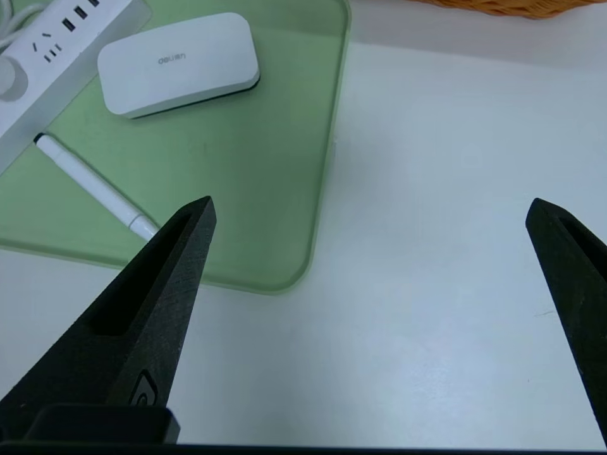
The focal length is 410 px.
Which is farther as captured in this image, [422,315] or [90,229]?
[90,229]

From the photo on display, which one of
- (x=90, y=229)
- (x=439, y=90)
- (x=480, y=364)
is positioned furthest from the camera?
(x=90, y=229)

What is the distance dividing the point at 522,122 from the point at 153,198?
1.054 ft

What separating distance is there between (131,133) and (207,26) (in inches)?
4.47

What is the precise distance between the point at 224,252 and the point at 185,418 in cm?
14.2

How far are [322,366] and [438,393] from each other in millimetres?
97

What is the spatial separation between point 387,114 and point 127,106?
0.215m

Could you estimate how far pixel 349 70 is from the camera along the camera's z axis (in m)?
0.354

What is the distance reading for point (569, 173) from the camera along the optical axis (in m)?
0.324

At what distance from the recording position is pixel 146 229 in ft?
1.140

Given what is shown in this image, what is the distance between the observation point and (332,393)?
1.100 feet

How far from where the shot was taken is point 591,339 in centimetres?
8.3

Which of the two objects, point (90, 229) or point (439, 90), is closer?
point (439, 90)

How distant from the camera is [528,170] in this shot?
1.078 ft

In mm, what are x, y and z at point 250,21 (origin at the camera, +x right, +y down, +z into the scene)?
(-46, -182, 365)

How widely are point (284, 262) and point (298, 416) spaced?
5.02 inches

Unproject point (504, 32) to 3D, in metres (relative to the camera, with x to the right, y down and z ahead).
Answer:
(0.173, -0.168, 0.340)

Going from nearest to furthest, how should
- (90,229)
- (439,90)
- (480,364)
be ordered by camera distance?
(480,364) → (439,90) → (90,229)

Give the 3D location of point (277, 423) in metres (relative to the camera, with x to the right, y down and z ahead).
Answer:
(-0.021, 0.162, 0.339)

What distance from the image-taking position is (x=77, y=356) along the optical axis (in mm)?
71

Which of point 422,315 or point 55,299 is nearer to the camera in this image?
point 422,315

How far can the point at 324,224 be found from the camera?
0.346 meters

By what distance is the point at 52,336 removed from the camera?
0.368 m
